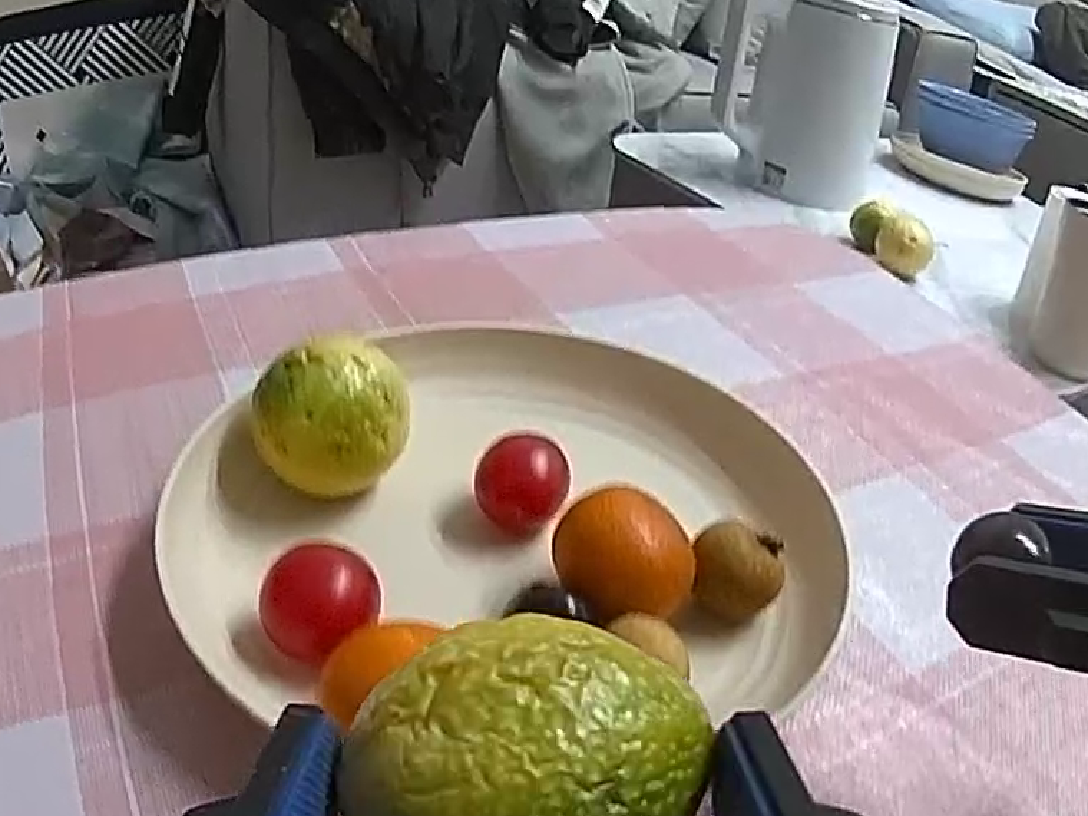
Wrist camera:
> When resizing the outline of the brown fruit at (736, 565) to match the yellow-green fruit at (330, 410), would a scale factor above 1 be an error? Return JSON.
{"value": "no"}
> If only the right half of the picture were kept, would the yellow-green fruit at (330, 410) be cropped out? Return JSON.
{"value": "yes"}
> Should the operator aim the camera further right or left to push the yellow-green fruit at (330, 410) out of the frame sooner? Return JSON.
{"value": "right"}
> If this photo were flipped left-to-right, on which side would the brown fruit at (736, 565) appear, left or right? Return JSON.
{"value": "left"}
> When grasped by the same hand, would the yellow-green fruit at (330, 410) stick out further from the fingers than the brown fruit at (736, 565)? Return JSON.
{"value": "yes"}
